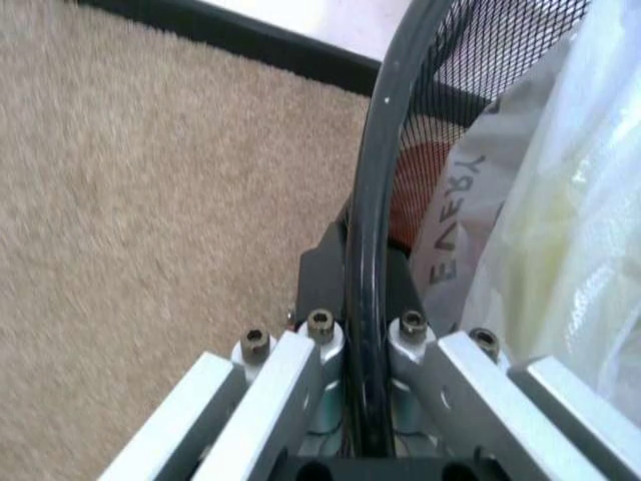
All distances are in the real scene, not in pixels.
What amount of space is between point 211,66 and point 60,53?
17.1cm

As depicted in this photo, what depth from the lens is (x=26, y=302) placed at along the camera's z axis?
1.057ft

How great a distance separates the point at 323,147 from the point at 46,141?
0.32 m

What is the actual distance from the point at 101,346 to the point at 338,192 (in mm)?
304

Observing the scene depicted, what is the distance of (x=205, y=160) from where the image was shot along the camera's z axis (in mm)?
402

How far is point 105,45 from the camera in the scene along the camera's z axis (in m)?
0.39

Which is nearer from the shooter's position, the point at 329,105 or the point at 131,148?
the point at 131,148

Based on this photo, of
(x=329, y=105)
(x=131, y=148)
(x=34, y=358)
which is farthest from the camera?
(x=329, y=105)

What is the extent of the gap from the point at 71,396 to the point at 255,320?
0.18 metres

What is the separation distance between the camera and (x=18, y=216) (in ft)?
1.10

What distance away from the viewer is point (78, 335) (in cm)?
32.7

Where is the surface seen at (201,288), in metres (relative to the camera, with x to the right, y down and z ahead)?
(-0.132, 0.037, 0.366)

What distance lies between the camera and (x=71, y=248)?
34.2 centimetres

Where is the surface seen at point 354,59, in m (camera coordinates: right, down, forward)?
(0.047, -0.184, 0.430)

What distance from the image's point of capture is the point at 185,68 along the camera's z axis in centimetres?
41.6

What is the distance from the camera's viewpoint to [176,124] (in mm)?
401

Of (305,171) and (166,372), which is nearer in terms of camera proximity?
(166,372)

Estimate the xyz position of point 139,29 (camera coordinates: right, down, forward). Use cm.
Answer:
(-22.7, -20.4, 40.7)

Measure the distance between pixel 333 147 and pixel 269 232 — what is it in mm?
132

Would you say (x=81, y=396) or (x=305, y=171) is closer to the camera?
(x=81, y=396)

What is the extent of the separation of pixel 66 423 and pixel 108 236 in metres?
0.14

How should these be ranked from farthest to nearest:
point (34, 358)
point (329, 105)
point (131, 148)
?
point (329, 105) → point (131, 148) → point (34, 358)

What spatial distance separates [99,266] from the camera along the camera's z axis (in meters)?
0.34
